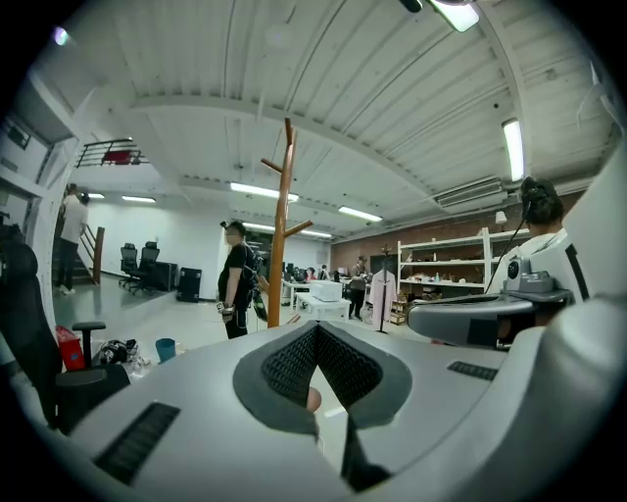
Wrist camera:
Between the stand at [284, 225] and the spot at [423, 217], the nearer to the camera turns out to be the stand at [284, 225].
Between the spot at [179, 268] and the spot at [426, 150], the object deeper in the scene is the spot at [179, 268].
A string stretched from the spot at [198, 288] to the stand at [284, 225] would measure 4.3 m.
